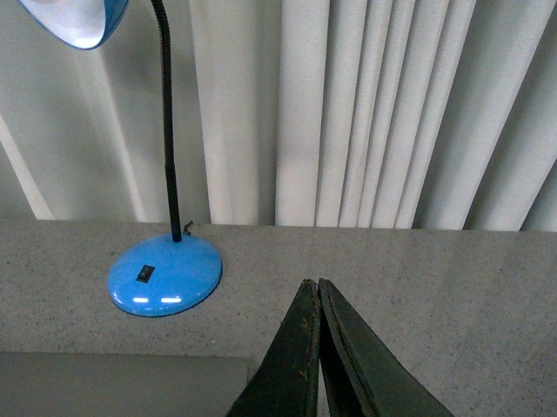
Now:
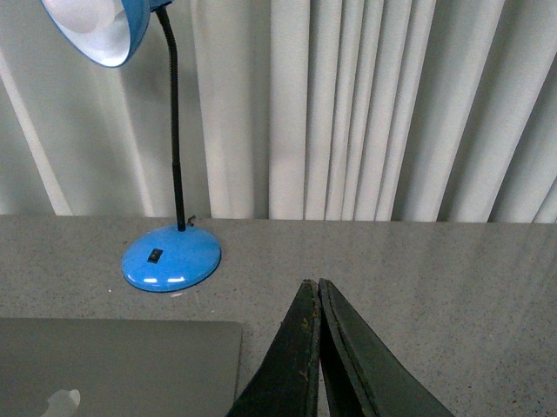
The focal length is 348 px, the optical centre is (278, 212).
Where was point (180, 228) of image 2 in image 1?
[175, 239]
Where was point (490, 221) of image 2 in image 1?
[523, 230]
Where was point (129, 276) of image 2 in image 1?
[115, 296]
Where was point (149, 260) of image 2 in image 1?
[138, 278]
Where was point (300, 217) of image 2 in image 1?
[311, 224]
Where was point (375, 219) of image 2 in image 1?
[395, 226]
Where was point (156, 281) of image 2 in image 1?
[147, 301]
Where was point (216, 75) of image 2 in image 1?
[217, 61]
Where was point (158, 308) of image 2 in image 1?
[149, 338]
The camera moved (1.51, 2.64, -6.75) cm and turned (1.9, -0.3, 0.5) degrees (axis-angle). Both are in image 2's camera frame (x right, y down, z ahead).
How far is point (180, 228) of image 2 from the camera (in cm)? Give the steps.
In image 1: (175, 239)
Lens distortion: small
Without the rotation = (175, 239) rotated by (-1.9, 0.3, -0.5) degrees = (177, 251)
Parallax in y = 251 - 228 = 23 px
Pixels from centre = 251 - 212 = 39 px
Depth = (focal length * move down - pixels from centre * move ahead) / parallax = (348 * 2.64 - 39 * (-6.75)) / 23 = (918.72 - (-263.25)) / 23 = 1181.97 / 23 = 51.4 cm
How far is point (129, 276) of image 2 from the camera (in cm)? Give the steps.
In image 1: (115, 296)
Lens distortion: small
Without the rotation = (115, 296) rotated by (-1.9, 0.3, -0.5) degrees = (117, 310)
Parallax in y = 310 - 276 = 34 px
Pixels from centre = 310 - 212 = 98 px
Depth = (focal length * move down - pixels from centre * move ahead) / parallax = (348 * 2.64 - 98 * (-6.75)) / 34 = (918.72 - (-661.5)) / 34 = 1580.22 / 34 = 46.5 cm
